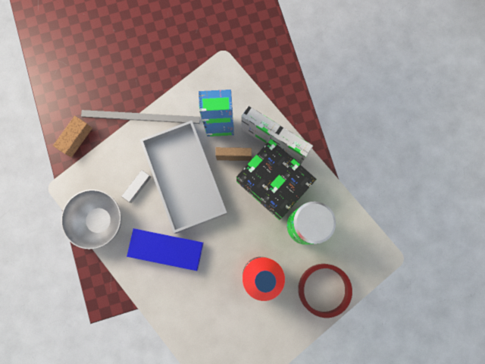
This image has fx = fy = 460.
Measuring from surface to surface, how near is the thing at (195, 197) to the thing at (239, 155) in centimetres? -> 1.7 centimeters
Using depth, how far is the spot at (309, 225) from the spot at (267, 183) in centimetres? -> 11.4 centimeters
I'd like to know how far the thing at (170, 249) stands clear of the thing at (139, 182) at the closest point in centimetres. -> 4.7 centimeters
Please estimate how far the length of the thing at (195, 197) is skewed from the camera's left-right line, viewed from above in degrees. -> 69°
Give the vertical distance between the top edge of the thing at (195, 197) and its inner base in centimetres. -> 2.7 centimeters
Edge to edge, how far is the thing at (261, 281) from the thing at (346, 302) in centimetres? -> 3.7 centimeters
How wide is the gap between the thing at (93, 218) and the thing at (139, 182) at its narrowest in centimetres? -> 1.4 centimeters
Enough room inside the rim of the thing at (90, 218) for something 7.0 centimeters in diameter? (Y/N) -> Y
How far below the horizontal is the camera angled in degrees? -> 82°
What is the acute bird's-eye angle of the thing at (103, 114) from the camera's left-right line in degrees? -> 3°
